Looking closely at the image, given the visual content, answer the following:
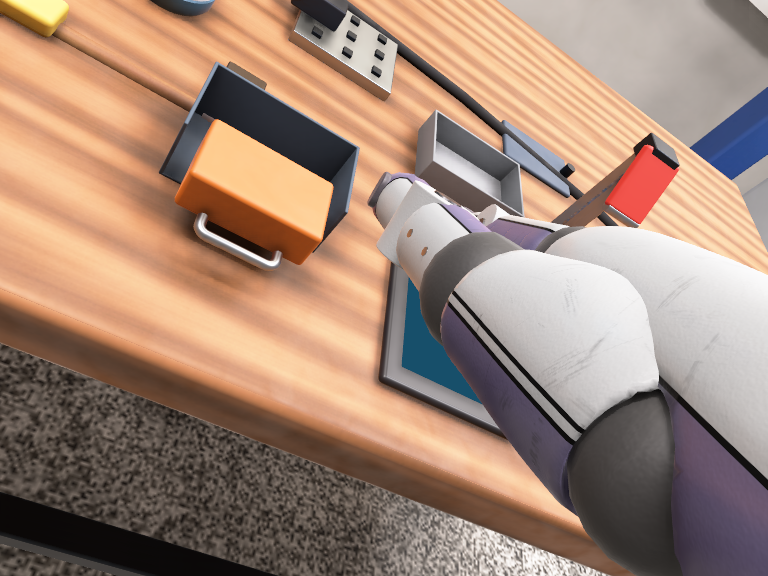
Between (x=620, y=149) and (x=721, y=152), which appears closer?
(x=620, y=149)

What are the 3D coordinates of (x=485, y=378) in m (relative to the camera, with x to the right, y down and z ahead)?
(0.016, 0.014, 0.100)

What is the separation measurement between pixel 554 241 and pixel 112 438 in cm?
118.1

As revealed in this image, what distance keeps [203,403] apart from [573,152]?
76.2 cm

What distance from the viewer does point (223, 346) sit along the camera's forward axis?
454 millimetres

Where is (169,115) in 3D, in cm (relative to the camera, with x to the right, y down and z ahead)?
(-18.2, -14.6, 54.9)

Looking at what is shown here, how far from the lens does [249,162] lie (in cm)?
47.8

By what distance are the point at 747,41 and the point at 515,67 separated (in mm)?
2760

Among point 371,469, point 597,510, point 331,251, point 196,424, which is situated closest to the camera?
point 597,510

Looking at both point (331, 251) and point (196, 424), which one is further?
point (196, 424)

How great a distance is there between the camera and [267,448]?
1324 mm

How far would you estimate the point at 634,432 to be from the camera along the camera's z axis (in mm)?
77

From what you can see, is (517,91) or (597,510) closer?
(597,510)

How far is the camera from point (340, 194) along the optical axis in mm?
555

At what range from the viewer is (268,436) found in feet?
1.582

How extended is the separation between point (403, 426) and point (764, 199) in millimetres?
2661

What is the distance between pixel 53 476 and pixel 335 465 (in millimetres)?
779

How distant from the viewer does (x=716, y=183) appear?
4.519ft

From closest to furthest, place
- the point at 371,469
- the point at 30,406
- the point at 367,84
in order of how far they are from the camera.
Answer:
1. the point at 371,469
2. the point at 367,84
3. the point at 30,406

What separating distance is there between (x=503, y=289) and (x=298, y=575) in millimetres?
1249

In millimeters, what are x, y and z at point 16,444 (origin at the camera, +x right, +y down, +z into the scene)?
(-604, 257, 1066)

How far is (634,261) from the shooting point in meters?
0.102

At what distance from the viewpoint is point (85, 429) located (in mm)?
1141
